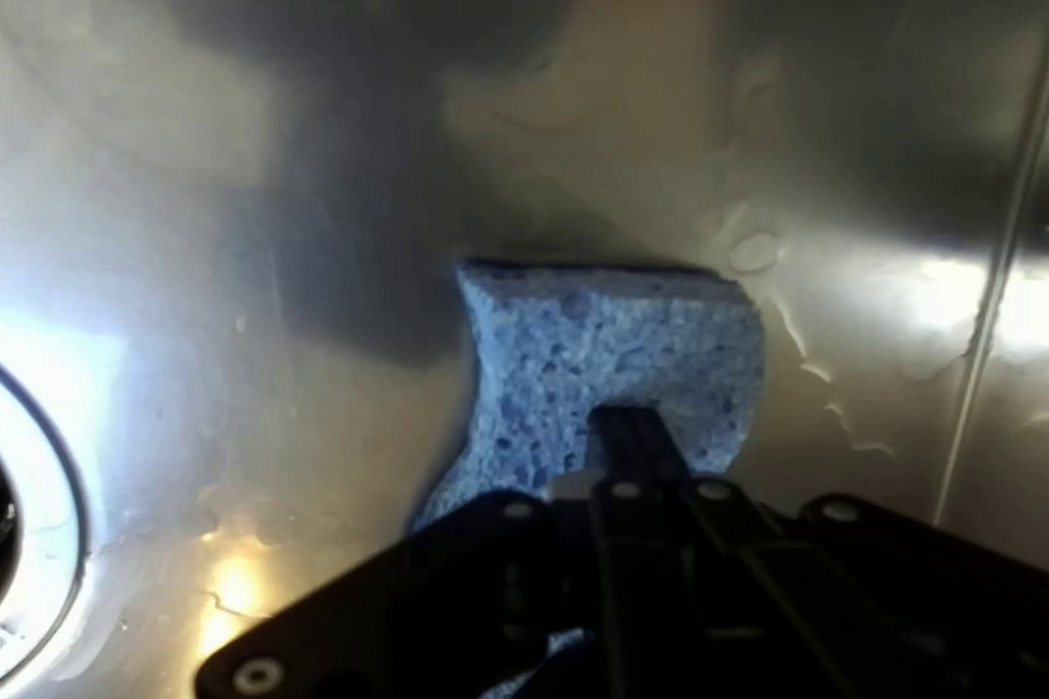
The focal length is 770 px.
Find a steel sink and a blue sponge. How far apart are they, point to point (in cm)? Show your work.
Steel sink: pixel (279, 313), depth ≈ 15.8 cm
Blue sponge: pixel (624, 346), depth ≈ 16.4 cm
Difference across the image ≈ 7.3 cm
Depth difference = 16.4 − 15.8 = 0.6 cm
Total distance = √(difference across the image² + depth difference²) = √(7.3² + 0.6²) = 7.3 cm
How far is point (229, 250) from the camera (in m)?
0.151
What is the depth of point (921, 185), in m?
0.176
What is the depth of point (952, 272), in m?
0.188
